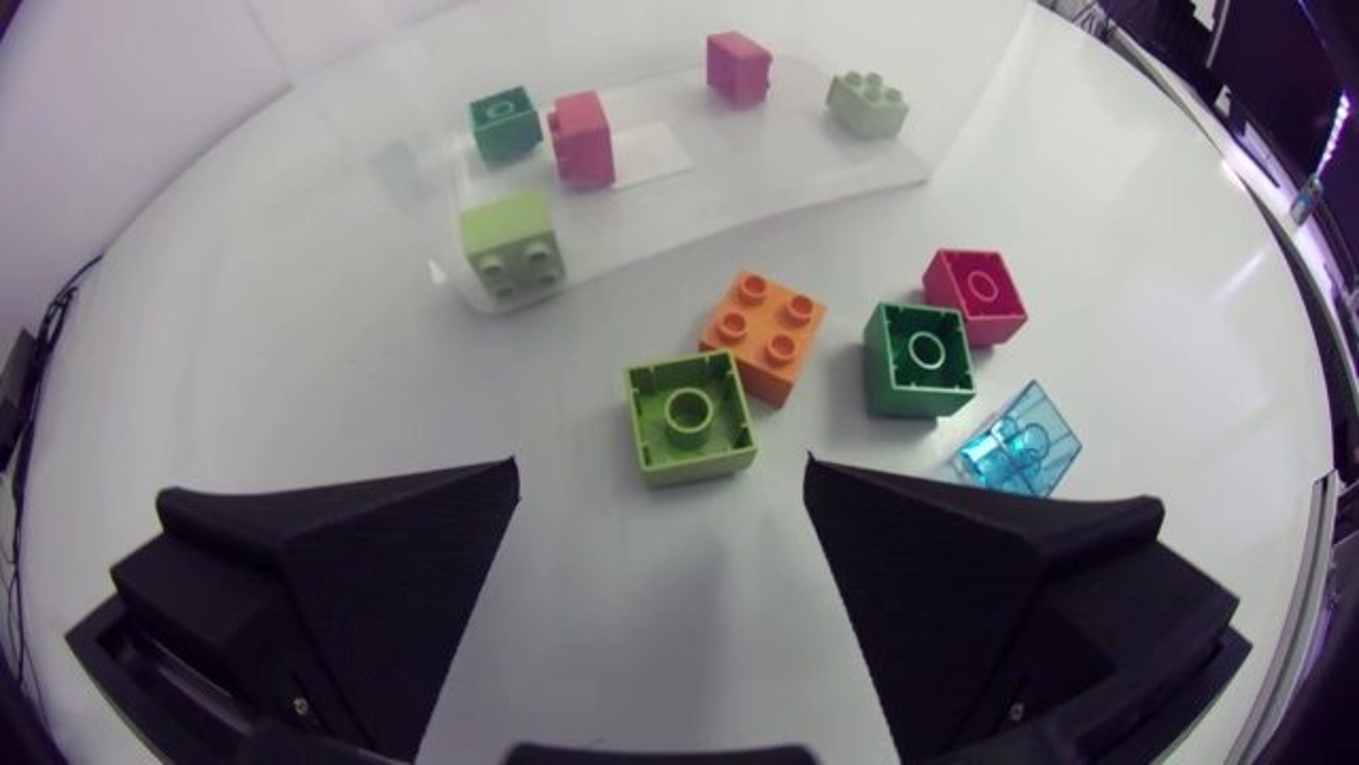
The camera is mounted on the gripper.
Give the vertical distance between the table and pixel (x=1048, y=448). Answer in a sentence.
It's 2.1 centimetres up.
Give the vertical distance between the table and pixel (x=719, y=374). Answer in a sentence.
Its height is 1.7 centimetres.
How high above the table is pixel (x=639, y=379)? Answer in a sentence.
It's 1.9 centimetres up.
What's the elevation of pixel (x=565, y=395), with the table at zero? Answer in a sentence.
Its height is 0.0 centimetres.
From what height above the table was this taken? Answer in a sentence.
The camera is at 14.4 centimetres.
